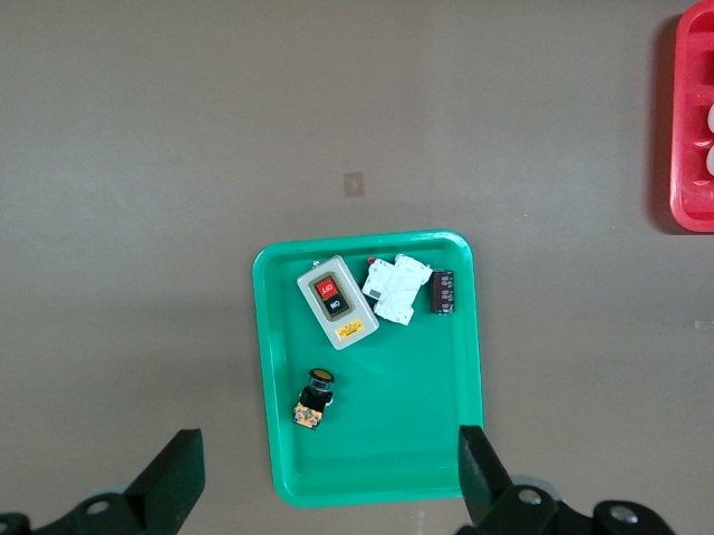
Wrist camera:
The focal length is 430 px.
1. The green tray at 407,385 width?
Somewhere near 26.1 centimetres.
